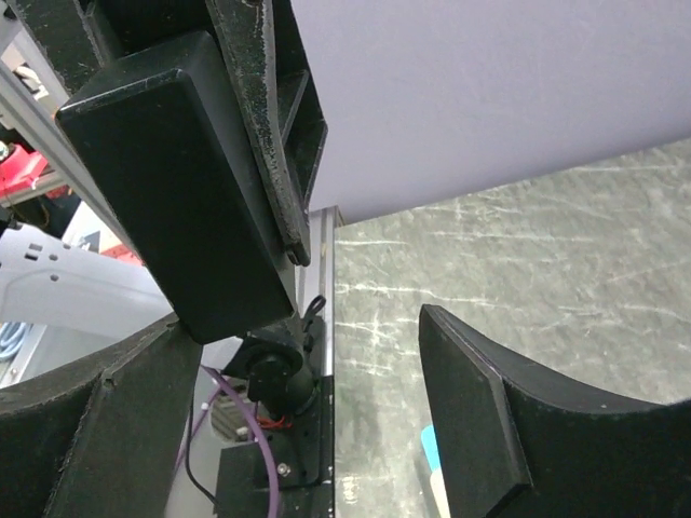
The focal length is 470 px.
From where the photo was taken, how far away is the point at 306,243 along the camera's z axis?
0.138m

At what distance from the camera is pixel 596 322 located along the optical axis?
0.477 metres

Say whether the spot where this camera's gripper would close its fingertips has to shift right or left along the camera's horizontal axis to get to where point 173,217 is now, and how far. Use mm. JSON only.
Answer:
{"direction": "left", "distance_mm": 29}

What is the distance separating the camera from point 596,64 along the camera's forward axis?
55.9 centimetres

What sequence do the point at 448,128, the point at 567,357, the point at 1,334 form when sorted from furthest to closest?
the point at 1,334
the point at 448,128
the point at 567,357

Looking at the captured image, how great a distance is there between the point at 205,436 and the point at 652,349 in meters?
0.465

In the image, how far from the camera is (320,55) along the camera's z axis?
21.49 inches

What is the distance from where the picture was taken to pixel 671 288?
0.476 meters

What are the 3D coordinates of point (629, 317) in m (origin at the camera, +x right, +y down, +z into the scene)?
(0.281, 0.058, 0.470)

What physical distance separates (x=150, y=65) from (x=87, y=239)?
2.873ft

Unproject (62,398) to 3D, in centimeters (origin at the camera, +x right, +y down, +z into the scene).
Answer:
(-4.6, 2.2, 7.3)

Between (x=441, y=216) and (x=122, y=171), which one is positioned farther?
(x=441, y=216)

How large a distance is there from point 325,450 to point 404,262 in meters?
0.254

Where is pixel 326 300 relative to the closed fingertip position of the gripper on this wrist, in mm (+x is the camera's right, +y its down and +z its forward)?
(-14, 34, 441)

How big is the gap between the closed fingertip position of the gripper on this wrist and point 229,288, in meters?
0.035

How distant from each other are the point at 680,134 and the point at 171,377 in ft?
2.389

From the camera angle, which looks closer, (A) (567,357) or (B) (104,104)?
(B) (104,104)

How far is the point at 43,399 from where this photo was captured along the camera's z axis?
0.073m

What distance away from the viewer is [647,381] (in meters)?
0.426

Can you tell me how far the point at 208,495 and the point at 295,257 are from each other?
1.402 feet

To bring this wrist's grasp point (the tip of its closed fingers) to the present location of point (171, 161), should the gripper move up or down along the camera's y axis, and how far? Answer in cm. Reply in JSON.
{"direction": "up", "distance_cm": 3.9}

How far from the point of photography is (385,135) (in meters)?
0.625

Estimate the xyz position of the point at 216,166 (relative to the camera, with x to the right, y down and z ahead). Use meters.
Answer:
(-0.029, -0.020, 0.102)

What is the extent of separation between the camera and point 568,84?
576mm

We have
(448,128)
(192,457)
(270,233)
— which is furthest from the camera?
(448,128)

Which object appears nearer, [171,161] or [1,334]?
[171,161]

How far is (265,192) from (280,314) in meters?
0.034
